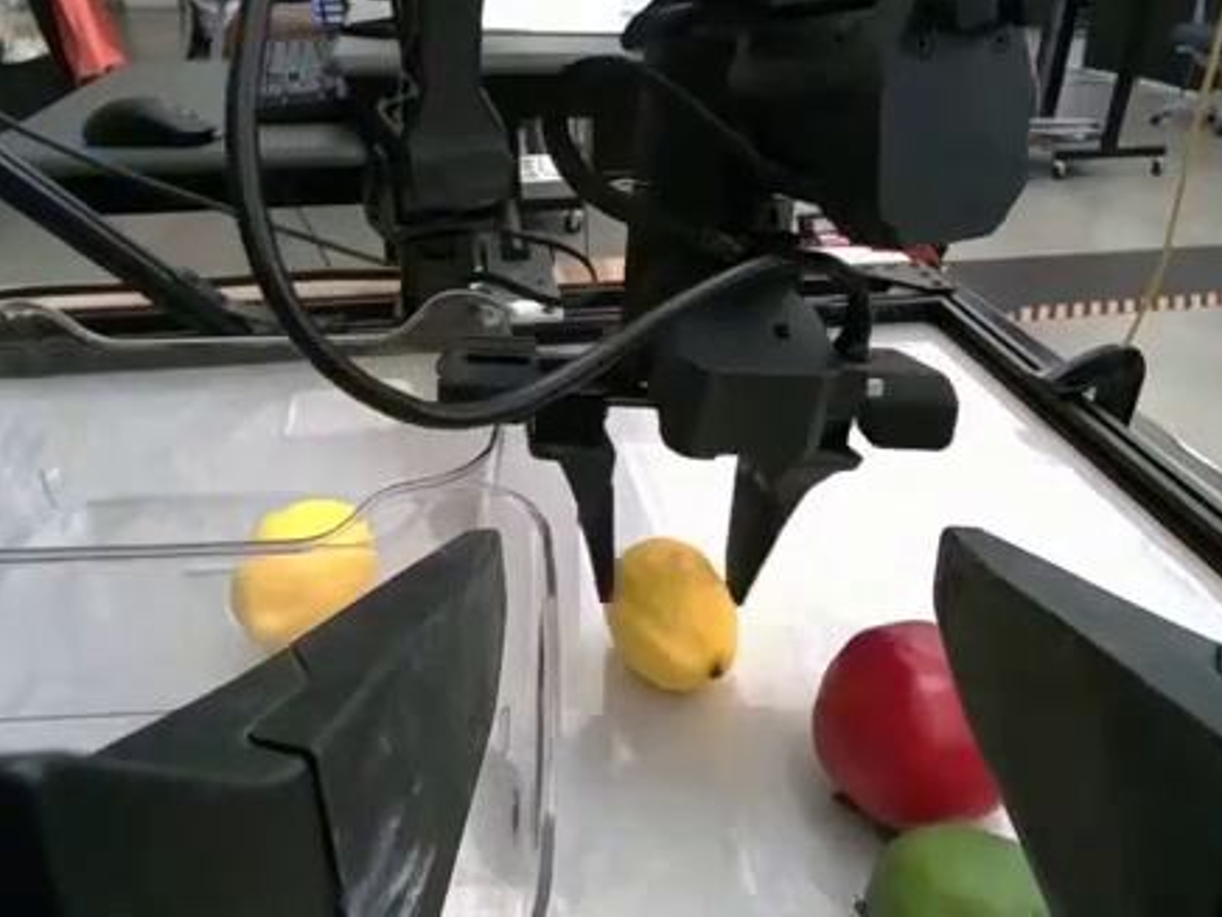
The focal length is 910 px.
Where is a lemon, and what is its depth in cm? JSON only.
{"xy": [674, 609], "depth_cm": 36.0}
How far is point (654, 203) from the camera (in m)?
0.30
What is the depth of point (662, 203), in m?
0.30
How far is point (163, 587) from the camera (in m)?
0.42
